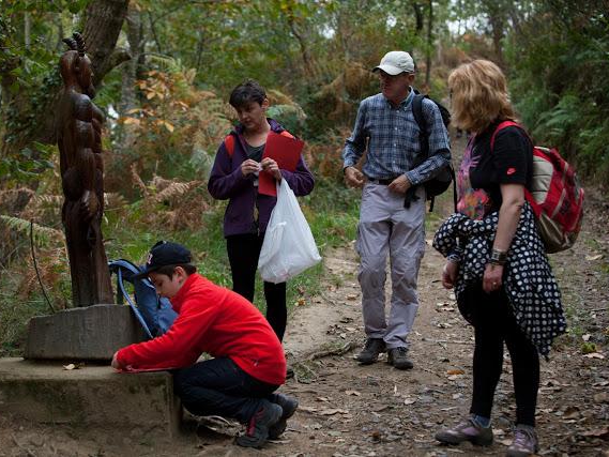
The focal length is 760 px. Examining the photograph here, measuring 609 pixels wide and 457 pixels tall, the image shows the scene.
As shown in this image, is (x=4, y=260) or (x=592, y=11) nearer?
(x=4, y=260)

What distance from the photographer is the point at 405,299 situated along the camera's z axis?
19.0ft

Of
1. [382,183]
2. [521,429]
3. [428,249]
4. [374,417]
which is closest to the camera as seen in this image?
[521,429]

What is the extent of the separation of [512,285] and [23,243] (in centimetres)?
553

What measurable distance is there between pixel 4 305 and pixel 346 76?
1044cm

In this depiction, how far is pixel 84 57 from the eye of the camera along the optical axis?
180 inches

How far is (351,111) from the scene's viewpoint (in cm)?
1502

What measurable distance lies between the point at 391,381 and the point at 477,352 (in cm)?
146

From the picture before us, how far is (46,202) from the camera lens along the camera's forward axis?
786cm

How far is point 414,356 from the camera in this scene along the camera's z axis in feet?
20.5

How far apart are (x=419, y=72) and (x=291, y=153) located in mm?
15059

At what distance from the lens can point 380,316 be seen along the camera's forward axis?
5873 millimetres

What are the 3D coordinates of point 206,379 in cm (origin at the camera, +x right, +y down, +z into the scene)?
(-54, 83, 419)

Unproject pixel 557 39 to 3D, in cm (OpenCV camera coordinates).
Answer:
(575, -432, 1738)

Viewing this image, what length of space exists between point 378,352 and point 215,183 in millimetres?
1880

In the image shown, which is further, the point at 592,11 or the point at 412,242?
the point at 592,11

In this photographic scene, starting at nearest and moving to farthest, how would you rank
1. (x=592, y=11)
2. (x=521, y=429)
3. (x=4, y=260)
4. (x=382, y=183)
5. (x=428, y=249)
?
(x=521, y=429), (x=382, y=183), (x=4, y=260), (x=428, y=249), (x=592, y=11)

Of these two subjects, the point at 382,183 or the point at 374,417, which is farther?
the point at 382,183

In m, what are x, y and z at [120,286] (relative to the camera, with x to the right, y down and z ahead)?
(-1.12, 0.35, 4.59)

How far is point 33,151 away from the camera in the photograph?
795 cm

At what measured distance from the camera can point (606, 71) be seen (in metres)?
13.8

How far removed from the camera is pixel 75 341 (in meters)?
4.48

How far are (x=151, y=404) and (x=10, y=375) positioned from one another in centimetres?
85
